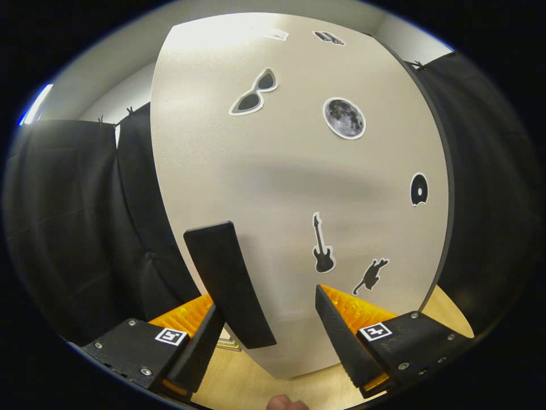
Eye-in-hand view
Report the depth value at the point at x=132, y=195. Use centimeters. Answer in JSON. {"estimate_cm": 76.2}
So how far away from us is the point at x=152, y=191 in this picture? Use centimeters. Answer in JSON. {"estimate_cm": 75.0}
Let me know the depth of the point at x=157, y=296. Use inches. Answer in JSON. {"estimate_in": 29.2}
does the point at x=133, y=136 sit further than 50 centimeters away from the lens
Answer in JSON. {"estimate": true}
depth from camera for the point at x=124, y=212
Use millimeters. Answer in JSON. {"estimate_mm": 758}
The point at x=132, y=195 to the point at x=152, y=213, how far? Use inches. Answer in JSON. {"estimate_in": 7.0}
